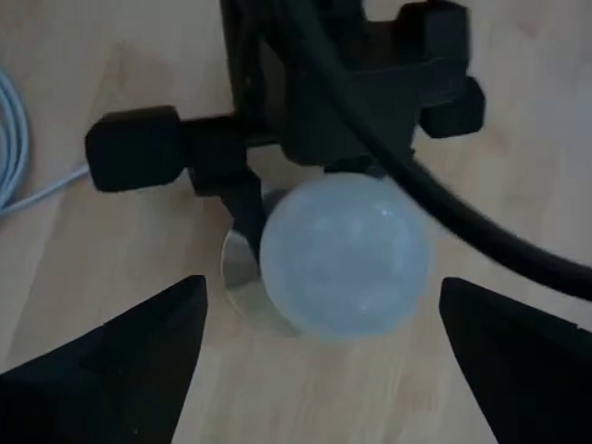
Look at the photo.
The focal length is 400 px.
(1) Along the viewing direction, how far away is the lightbulb near (343, 269) (cm)? Roughly is fine. Number only.
Solution: 14
(2) Find the distance between the surface at (227, 234) and the camera. [cm] Roughly is fine. Number only.
Solution: 28
(3) So how far away from us is the surface at (51, 355) in this picture (cm)? Roughly is fine. Number only.
Solution: 6
